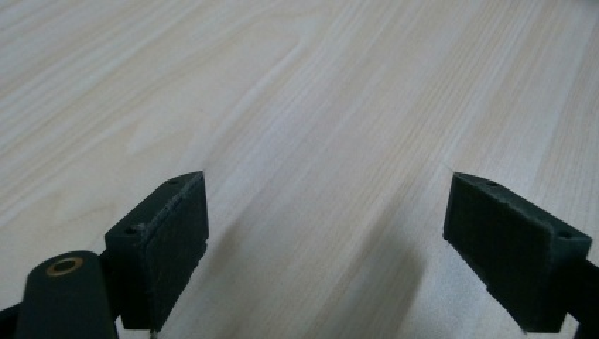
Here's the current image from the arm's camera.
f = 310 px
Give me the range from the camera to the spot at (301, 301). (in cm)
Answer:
The camera is 10 cm from the spot at (301, 301).
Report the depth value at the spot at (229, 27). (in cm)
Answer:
Estimated at 16 cm.
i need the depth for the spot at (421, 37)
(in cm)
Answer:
Roughly 16 cm from the viewpoint.
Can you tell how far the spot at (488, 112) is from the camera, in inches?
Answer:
That's 5 in.
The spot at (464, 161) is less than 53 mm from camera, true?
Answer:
no
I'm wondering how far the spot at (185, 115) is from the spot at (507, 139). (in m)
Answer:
About 0.14 m, straight-line.
